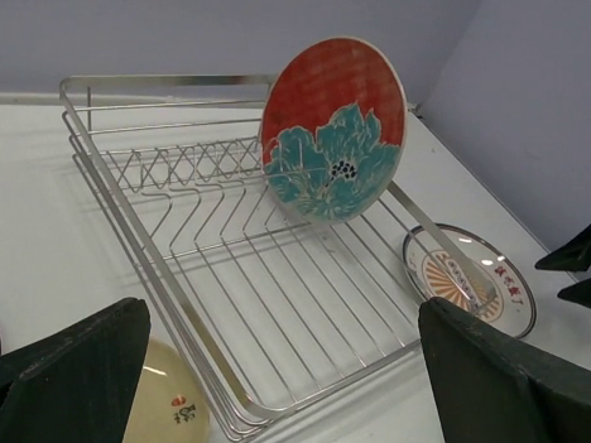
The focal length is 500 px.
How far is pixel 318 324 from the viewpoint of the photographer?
52.8 centimetres

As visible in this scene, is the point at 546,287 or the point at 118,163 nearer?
the point at 118,163

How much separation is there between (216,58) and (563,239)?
2.154ft

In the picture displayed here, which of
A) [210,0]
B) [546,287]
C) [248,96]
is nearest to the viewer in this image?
[210,0]

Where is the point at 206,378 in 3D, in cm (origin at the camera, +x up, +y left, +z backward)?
(-14.2, 8.1, -44.1)

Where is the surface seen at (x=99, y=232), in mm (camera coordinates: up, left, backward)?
(-12, 204, -515)

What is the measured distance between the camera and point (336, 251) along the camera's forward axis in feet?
2.05

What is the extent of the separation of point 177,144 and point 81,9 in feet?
0.63

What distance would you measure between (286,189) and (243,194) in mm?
56

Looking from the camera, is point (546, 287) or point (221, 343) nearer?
point (221, 343)

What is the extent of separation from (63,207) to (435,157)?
64.2 cm

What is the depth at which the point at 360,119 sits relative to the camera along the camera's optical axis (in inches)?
21.89

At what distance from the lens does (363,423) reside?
46.5cm

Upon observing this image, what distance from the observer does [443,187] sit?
33.23 inches

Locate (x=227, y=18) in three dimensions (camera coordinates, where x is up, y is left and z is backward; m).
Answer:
(0.287, 0.095, -0.714)

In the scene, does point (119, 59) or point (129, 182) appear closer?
point (129, 182)

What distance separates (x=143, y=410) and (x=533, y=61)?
84.0 centimetres

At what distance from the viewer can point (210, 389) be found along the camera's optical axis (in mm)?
400

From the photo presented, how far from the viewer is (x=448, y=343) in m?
0.12

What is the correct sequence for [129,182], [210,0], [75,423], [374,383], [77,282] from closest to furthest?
[75,423], [77,282], [374,383], [129,182], [210,0]

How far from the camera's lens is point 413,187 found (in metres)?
0.81

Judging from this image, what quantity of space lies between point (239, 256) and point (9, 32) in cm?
37.9

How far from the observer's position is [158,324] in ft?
1.52
